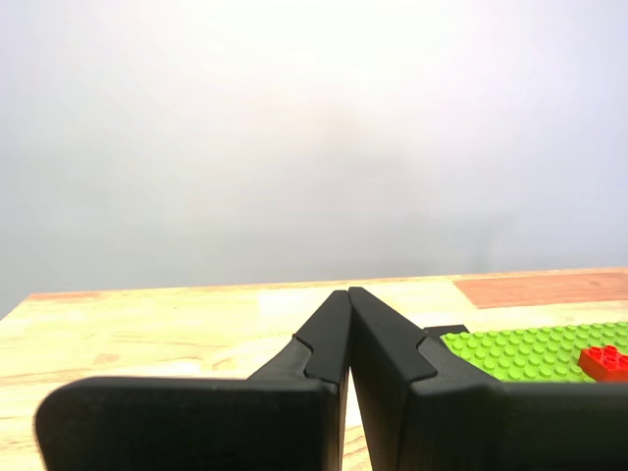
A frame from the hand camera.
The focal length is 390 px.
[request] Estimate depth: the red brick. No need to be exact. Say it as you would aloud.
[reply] thirty-four centimetres
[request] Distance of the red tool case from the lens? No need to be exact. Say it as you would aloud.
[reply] red tool case not found
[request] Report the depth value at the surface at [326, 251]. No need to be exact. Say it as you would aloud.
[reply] one hundred nine centimetres
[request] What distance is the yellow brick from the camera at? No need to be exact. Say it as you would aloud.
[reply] can't see any yellow brick
